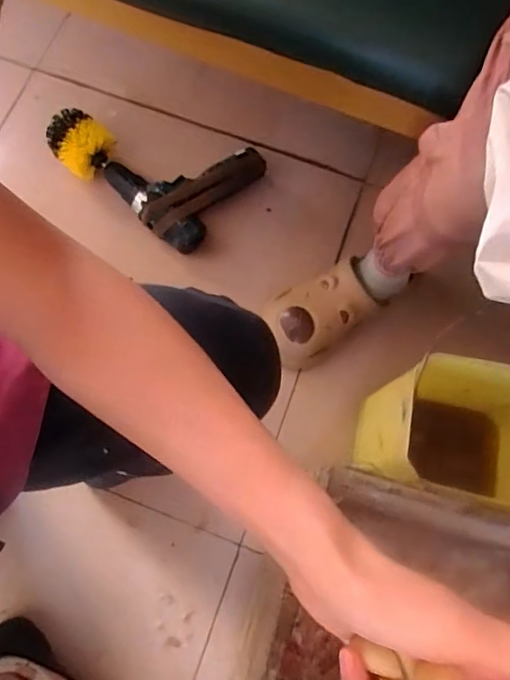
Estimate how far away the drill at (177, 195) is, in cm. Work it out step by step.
Edges: (50, 119), (206, 234)
True span ≈ 30.2 cm
Span in pixels = √((206 − 50)² + (234 − 119)²) = 194 px
Focal length ≈ 550 px
Distance from the camera = focal length × true span ÷ span in pixels = 550 × 30.2 ÷ 194 = 85.6 cm
